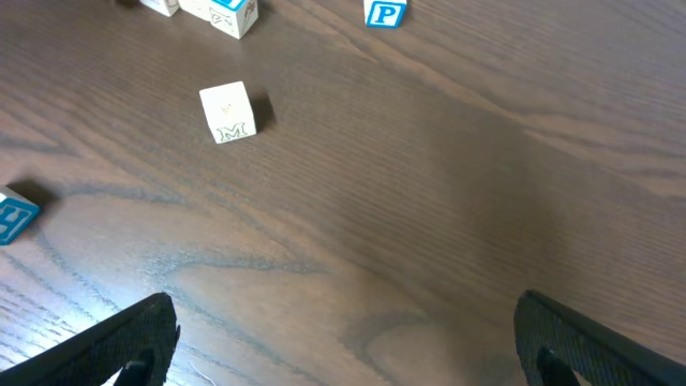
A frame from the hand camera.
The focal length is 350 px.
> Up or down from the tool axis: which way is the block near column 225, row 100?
up
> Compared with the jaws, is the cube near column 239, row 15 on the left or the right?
left
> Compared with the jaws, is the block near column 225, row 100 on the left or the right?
left
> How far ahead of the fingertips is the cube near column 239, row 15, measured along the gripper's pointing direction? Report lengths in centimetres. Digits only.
22.8
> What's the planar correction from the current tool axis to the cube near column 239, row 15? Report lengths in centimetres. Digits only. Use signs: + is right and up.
-7.9, 8.4
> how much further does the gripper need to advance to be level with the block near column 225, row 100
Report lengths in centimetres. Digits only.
17.1
